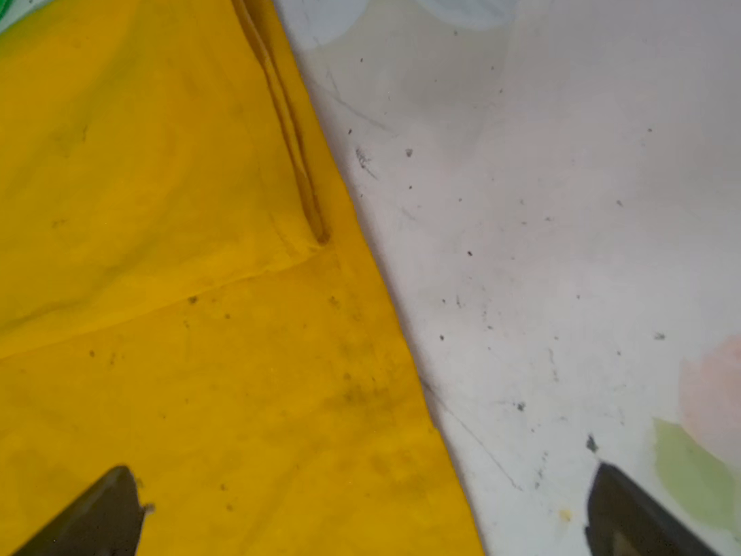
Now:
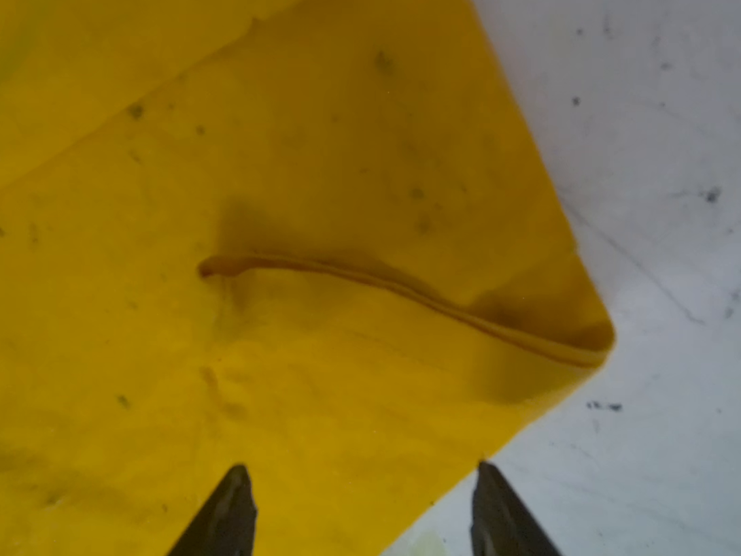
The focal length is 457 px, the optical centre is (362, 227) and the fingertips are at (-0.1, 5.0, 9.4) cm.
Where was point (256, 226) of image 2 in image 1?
[249, 377]
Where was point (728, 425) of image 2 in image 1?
out of view
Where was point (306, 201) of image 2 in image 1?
[281, 368]
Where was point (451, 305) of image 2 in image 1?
[363, 450]
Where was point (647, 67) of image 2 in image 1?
[480, 326]
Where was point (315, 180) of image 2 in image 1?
[289, 356]
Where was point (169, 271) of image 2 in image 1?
[191, 397]
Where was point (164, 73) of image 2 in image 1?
[213, 283]
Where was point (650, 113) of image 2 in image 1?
[483, 352]
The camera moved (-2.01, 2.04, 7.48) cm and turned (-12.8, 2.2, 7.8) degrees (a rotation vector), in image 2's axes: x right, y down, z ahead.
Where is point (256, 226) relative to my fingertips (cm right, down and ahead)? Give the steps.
Match in image 1: (249, 377)
Lens distortion: small, but non-square pixels can throw off triangulation
Depth ≈ 11.0 cm
Right of the camera = (x - centre x) * depth / focal length = (256 - 362) * 11.0 / 457 = -2.6 cm
Down from the camera = (y - centre y) * depth / focal length = (226 - 227) * 11.0 / 457 = 0.0 cm
Offset = (right, down, depth) - fingertips = (-2.6, 0.0, 11.0) - (-0.1, 5.0, 9.4) = (-2.5, -5.0, 1.6) cm
Would closing now pinch that exact spot? no
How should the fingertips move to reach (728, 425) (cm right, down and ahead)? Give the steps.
Match in image 1: out of view, so can't triangulate
Depth ≈ 11.4 cm
Right of the camera ≈ 9.2 cm
Down from the camera ≈ 4.6 cm
Offset = (right, down, depth) - fingertips = (9.2, 4.6, 11.4) - (-0.1, 5.0, 9.4) = (9.3, -0.4, 2.0) cm
Would closing now pinch that exact spot? no
